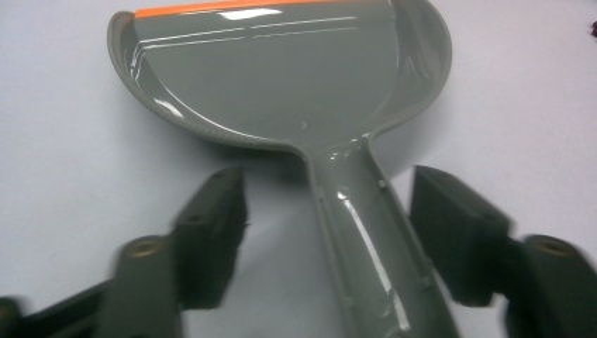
Give me the range from the camera to the point at <97, 210>. Reply in plain English.

13.4cm, roughly.

Estimate how far from the lens the point at <251, 318> is. Reply in plain English.

11.4cm or so.

Which sits closer to the camera, the point at <202, 244> or the point at <109, 88>, in this frame? Reply in plain English.

The point at <202, 244> is nearer.

I want to know how far the point at <485, 171> is from the point at <16, 245>. Reply in plain English.

That's roughly 21.4cm.

closer to camera: the point at <485, 171> or the point at <16, 245>? Reply in plain English.

The point at <16, 245>.

From this vantage point, how far off is the point at <55, 271>? Reply in plain English.

Maybe 11.9cm.

